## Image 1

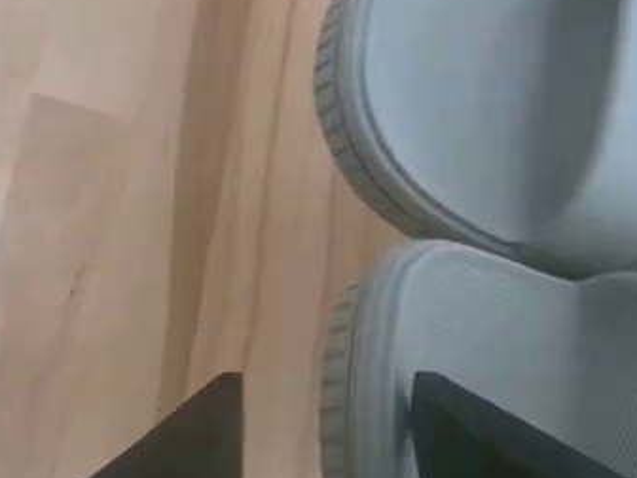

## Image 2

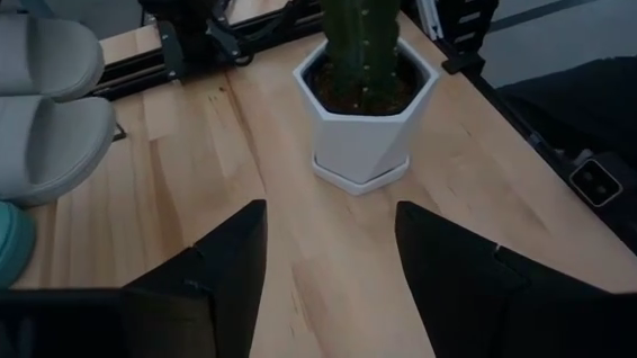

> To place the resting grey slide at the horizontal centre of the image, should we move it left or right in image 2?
Right.
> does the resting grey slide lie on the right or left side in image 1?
Right.
